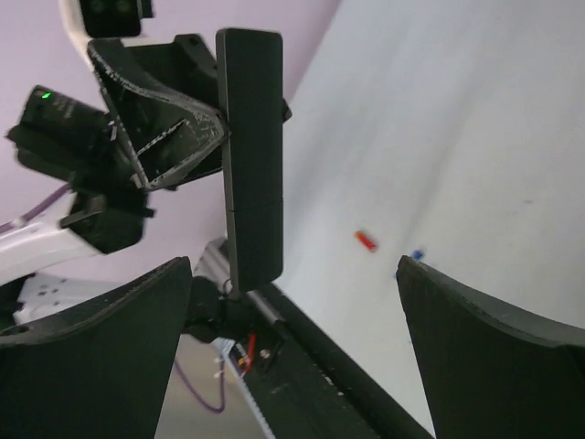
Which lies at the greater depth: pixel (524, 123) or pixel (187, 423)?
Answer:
pixel (187, 423)
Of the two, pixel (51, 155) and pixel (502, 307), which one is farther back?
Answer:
pixel (51, 155)
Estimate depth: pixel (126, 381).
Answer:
9.4 cm
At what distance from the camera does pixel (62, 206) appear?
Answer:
36.2 cm
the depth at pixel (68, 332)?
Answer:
7.3 cm
